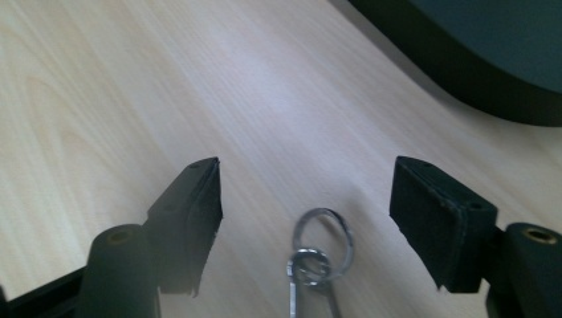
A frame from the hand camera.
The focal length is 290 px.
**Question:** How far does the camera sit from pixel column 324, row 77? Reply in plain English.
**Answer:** Along the camera's viewing axis, pixel column 324, row 77 is 15.0 centimetres out.

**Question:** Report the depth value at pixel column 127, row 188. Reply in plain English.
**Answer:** The image puts pixel column 127, row 188 at a depth of 14.2 centimetres.

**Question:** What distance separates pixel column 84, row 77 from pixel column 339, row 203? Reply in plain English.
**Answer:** Taking depth into account, pixel column 84, row 77 and pixel column 339, row 203 are 15.3 centimetres apart.

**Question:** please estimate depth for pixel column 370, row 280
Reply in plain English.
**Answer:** Along the camera's viewing axis, pixel column 370, row 280 is 12.8 centimetres out.

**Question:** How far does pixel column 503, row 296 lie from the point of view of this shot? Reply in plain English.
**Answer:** The z-distance from the camera to pixel column 503, row 296 is 6.2 centimetres.

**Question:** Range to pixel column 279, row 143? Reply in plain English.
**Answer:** The distance from the camera to pixel column 279, row 143 comes out to 14.4 centimetres.

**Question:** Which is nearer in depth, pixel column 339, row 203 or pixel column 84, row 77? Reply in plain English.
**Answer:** Between pixel column 339, row 203 and pixel column 84, row 77, the one closer to the camera is pixel column 339, row 203.

